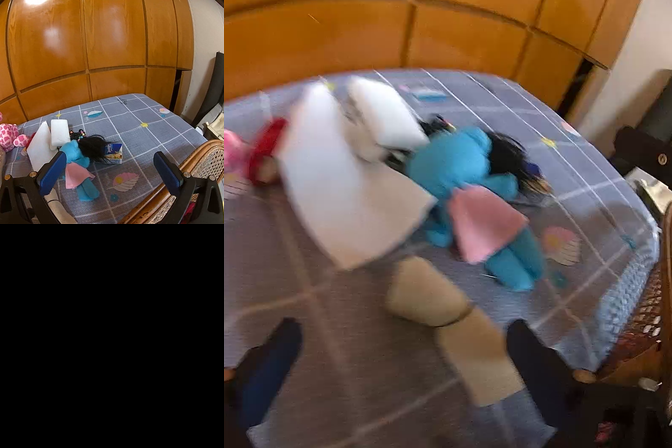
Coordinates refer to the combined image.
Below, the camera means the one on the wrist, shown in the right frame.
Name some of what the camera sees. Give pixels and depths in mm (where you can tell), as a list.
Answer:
- white cloth (346,187): 209 mm
- band (448,314)
- blue doll (473,178): 220 mm

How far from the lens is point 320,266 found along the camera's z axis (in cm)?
17.8

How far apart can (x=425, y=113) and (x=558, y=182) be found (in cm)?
21.7

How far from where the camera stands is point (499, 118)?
1.397 ft

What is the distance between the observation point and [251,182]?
20.2 cm

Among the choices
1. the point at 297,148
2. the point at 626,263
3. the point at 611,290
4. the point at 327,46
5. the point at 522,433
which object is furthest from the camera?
the point at 327,46

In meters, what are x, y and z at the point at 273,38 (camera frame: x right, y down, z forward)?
(-0.267, -0.324, 0.278)

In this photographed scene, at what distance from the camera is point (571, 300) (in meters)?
0.23

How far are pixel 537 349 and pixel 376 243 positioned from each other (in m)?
0.14

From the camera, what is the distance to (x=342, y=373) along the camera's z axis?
0.447 feet

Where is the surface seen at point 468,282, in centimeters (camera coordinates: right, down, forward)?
(1.7, 4.7, 20.8)

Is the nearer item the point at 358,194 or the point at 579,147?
the point at 358,194

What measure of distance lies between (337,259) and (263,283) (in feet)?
0.20

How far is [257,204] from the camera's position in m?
0.19

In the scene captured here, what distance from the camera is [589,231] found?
0.31 m

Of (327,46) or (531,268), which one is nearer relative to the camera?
(531,268)

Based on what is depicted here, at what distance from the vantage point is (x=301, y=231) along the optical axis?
192mm

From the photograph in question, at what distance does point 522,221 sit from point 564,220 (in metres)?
0.12
